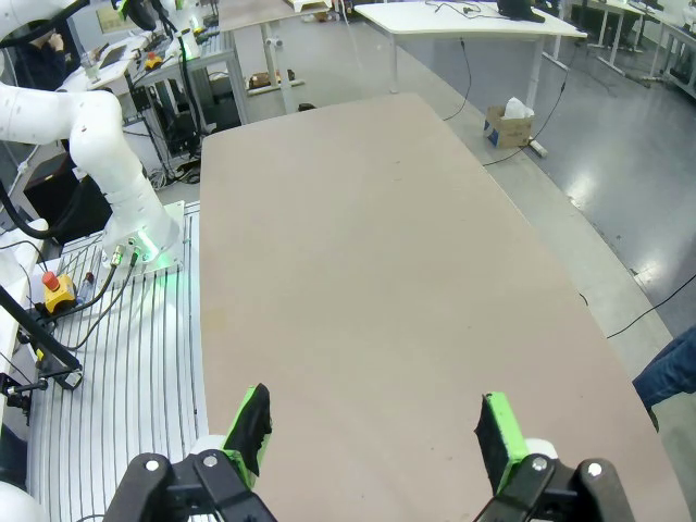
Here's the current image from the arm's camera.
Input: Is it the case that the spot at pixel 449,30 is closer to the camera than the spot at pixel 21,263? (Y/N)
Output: N
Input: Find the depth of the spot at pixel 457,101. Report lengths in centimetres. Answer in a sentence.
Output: The distance between the camera and the spot at pixel 457,101 comes out to 275.4 cm.
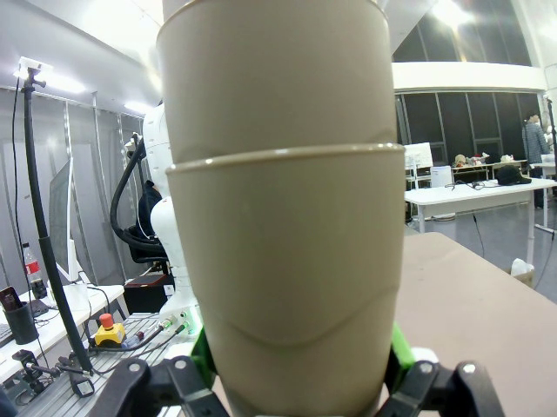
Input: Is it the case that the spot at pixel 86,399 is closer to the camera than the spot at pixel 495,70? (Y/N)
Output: Y
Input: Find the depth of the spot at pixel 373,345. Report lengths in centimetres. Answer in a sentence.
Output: The distance between the camera and the spot at pixel 373,345 comes out to 8.4 cm.
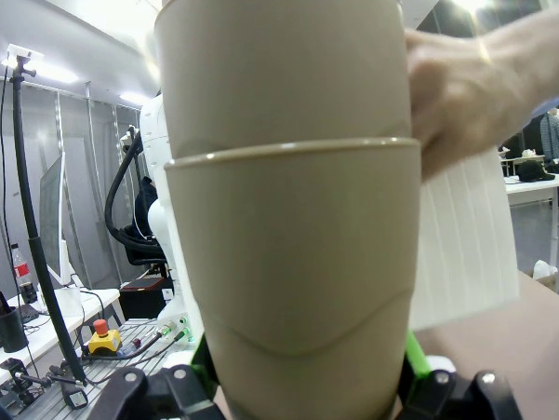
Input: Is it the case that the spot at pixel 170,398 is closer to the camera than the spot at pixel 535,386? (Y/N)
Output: Y
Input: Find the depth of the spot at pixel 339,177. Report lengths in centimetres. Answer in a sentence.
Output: The distance between the camera and the spot at pixel 339,177 comes out to 6.5 cm.
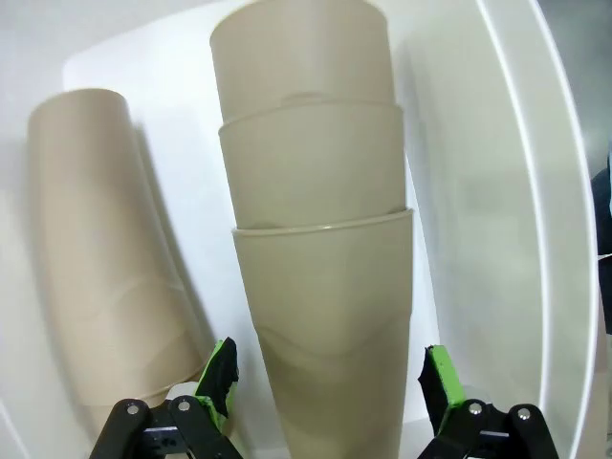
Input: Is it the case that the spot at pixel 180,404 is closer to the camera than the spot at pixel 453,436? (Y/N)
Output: N
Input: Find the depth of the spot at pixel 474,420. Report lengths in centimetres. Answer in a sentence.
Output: The distance between the camera and the spot at pixel 474,420 comes out to 7.7 cm.
